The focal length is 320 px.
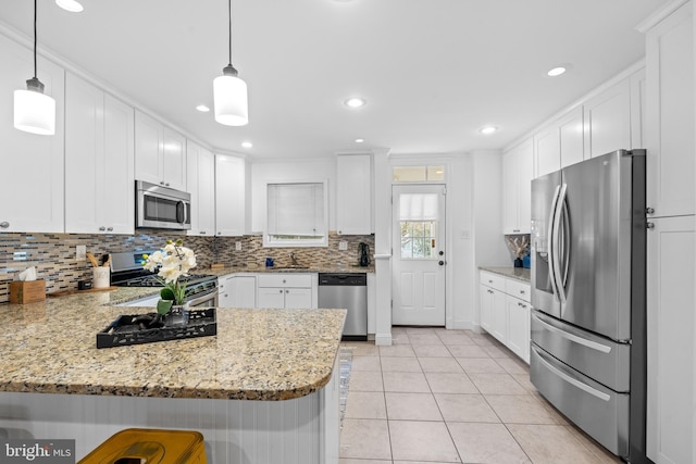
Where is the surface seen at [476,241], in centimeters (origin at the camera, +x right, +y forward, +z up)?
(171, 426, -13)

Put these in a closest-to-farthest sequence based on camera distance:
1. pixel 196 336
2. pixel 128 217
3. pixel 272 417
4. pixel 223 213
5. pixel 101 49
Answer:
pixel 272 417, pixel 196 336, pixel 101 49, pixel 128 217, pixel 223 213

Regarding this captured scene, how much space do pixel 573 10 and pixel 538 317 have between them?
2033 mm

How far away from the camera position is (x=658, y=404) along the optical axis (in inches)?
66.4

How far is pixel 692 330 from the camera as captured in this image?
152 cm

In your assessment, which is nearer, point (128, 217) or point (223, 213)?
point (128, 217)

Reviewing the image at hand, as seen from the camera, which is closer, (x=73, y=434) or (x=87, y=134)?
(x=73, y=434)

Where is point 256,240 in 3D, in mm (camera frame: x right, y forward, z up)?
(-1353, 4727, -128)

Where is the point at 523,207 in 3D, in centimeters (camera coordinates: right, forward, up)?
(197, 360, 28)

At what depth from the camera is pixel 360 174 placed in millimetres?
4219

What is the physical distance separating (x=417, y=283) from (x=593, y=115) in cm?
283

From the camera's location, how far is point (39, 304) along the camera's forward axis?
1946mm

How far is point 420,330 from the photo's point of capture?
176 inches

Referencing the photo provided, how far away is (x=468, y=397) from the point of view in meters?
2.62

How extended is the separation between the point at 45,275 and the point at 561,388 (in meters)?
3.71

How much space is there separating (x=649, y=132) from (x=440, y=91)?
1309mm

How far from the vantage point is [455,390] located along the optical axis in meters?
2.72

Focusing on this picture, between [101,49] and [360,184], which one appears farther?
[360,184]

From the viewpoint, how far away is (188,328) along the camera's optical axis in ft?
4.18

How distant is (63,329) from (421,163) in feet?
13.7

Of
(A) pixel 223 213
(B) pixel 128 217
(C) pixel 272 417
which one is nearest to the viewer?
(C) pixel 272 417

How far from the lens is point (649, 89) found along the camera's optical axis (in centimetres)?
175

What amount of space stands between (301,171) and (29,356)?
3827mm
